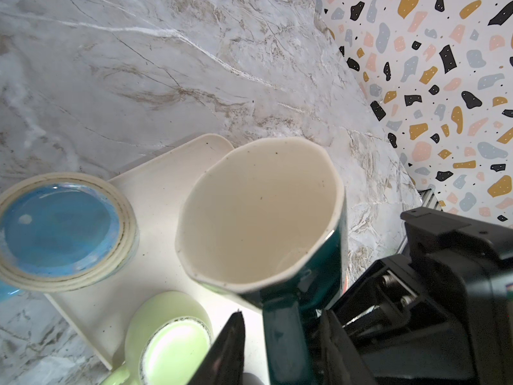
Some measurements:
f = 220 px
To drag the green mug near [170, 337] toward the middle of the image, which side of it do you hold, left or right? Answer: Right
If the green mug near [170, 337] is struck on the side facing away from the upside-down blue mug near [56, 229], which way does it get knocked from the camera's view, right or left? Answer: Left
